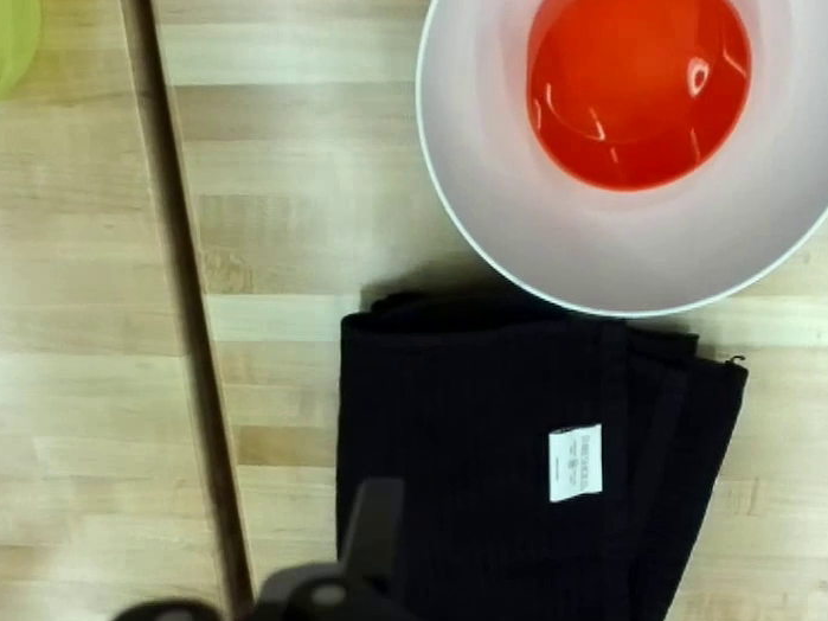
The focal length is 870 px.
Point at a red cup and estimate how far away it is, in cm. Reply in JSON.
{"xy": [635, 88], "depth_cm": 36.8}
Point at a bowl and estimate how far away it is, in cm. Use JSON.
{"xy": [582, 256], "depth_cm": 39.9}
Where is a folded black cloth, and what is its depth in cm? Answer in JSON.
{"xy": [461, 473], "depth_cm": 44.7}
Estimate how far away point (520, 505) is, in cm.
45.3
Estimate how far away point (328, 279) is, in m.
0.46
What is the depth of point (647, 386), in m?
0.43
